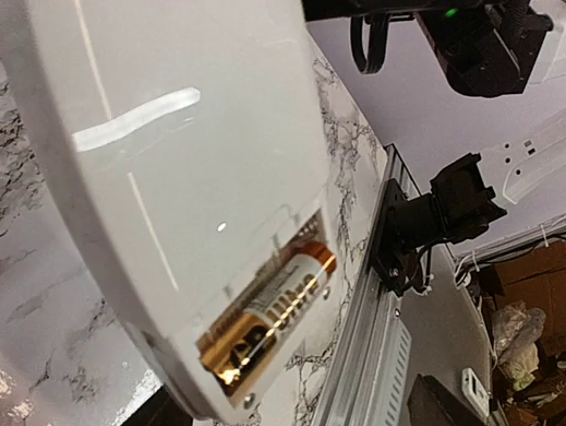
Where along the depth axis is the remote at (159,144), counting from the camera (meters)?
~0.043 metres
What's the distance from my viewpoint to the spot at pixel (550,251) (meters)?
~1.826 metres
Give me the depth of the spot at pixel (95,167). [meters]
~0.037 metres
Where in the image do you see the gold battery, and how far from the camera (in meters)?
(268,314), 0.071 metres
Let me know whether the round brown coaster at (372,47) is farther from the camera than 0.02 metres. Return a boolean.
No round brown coaster in this image
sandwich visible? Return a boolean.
False
